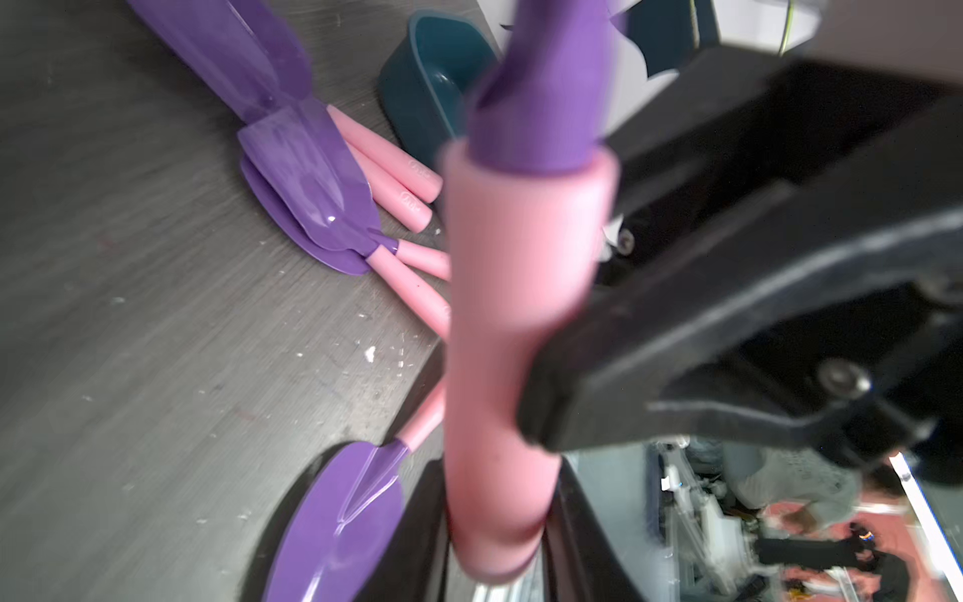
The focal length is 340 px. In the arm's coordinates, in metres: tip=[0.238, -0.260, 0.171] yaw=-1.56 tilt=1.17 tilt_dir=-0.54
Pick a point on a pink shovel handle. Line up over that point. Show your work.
Pink shovel handle: pixel (399, 164)
Going straight down, the gripper lands at: (270, 470)
Error right in the image: about 0.032 m
Error up in the image: about 0.211 m
Image right, in the arm's axes = (cos(yaw), sin(yaw)) = (cos(-1.56), sin(-1.56)) = (0.011, -1.000)
Image up, in the arm's axes = (-sin(yaw), cos(yaw)) = (1.000, 0.011)
Move = error right * image right + error up * image up = 0.032 * (0.011, -1.000) + 0.211 * (1.000, 0.011) = (0.211, -0.030) m
Target = tip + move = (0.238, -0.260) + (0.211, -0.030) = (0.449, -0.290) m
Length of the move = sqrt(0.211^2 + (-0.030)^2) = 0.213 m
Lined up to begin with (within 0.02 m)? 0.213 >= 0.02, so no
